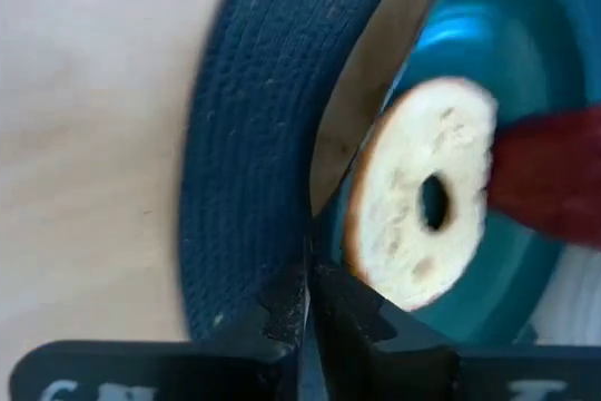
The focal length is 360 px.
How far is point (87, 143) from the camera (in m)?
0.111
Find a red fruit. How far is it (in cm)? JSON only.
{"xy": [555, 185], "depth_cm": 16.0}
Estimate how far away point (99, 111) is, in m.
0.111
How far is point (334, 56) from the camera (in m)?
0.140
